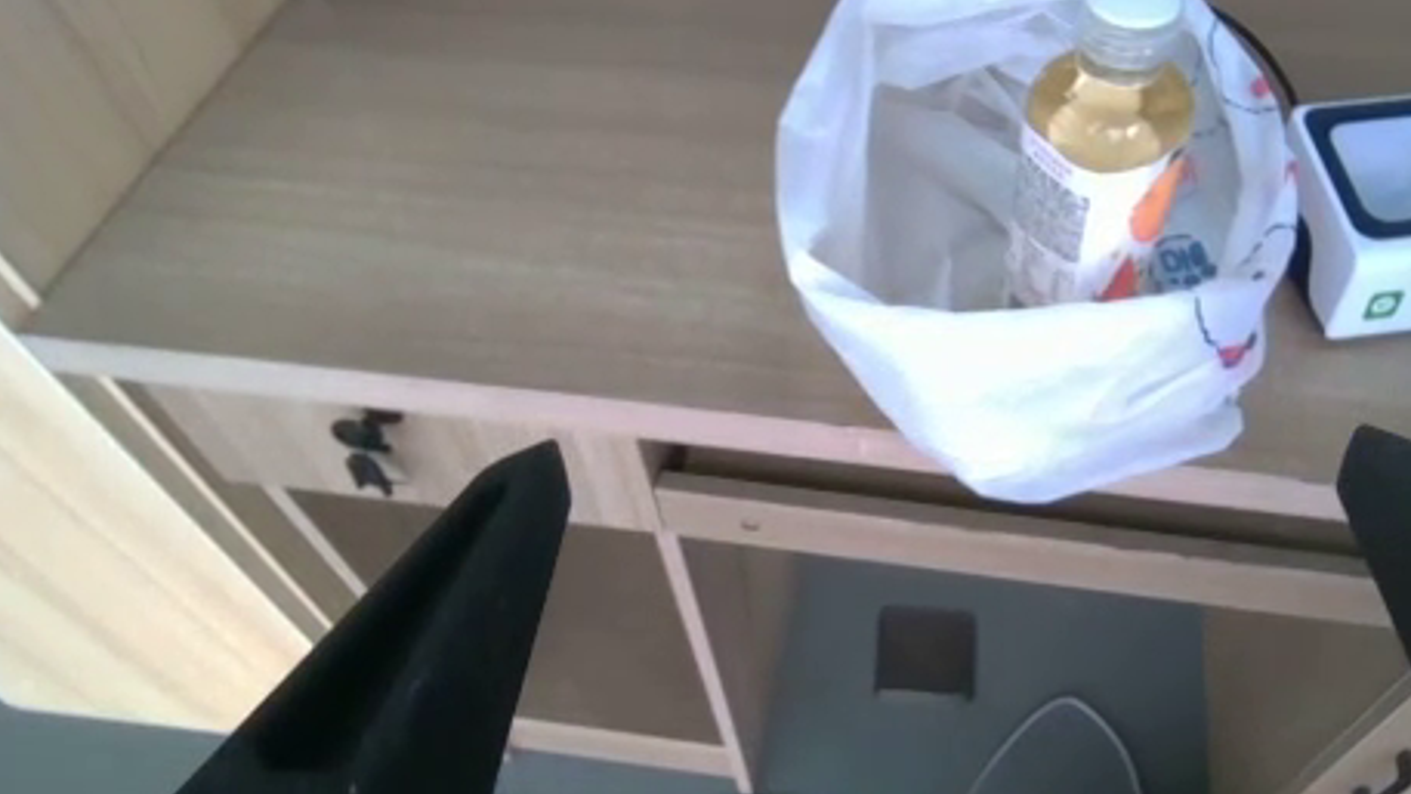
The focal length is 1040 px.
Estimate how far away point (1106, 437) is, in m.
0.424
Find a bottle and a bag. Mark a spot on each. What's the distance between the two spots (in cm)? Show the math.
Bottle: pixel (1106, 168), depth ≈ 40.7 cm
Bag: pixel (1057, 397), depth ≈ 40.6 cm
Offset across the image ≈ 9.3 cm
Depth offset = 40.7 − 40.6 = 0.1 cm
Total distance = √(offset across the image² + depth offset²) = √(9.3² + 0.1²) = 9.3 cm
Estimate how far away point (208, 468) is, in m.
0.647
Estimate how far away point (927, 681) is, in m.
1.147
